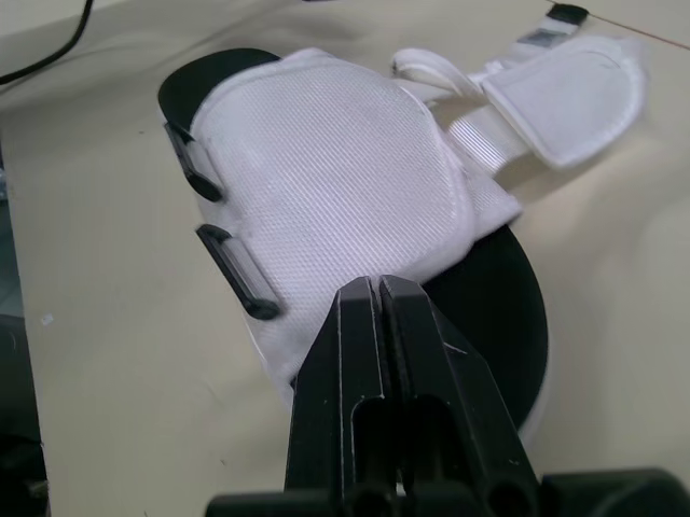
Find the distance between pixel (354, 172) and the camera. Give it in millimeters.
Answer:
123mm
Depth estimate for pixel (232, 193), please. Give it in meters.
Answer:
0.126m
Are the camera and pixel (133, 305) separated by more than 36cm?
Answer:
No
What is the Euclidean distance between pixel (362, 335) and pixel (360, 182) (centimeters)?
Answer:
6.0cm
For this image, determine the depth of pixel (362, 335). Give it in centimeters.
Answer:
7.3cm
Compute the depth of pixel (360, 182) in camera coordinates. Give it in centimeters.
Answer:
12.1cm
